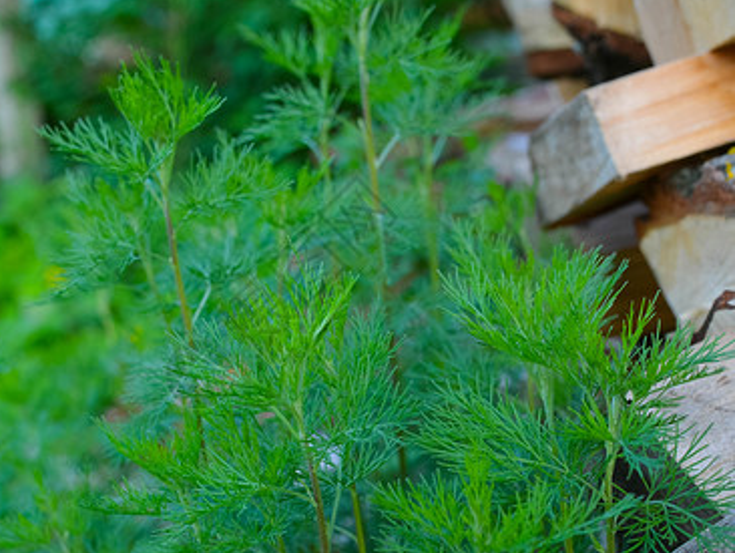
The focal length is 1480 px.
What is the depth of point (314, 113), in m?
1.178
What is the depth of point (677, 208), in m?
1.211
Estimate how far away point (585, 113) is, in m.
1.196
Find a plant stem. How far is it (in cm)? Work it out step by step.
Pixel: (370, 145)
Edge pixels: (362, 11), (382, 298)
Size in pixels = √((382 − 362)² + (298 − 11)²) = 288 px
Actual size ≈ 22.0 cm
Depth = focal length × actual size ÷ size in pixels = 1480 × 22.0 ÷ 288 = 113.1 cm
